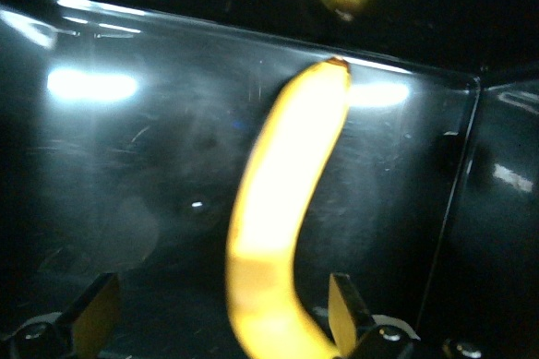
finger-to-banana at x=279, y=336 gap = 4.6cm.
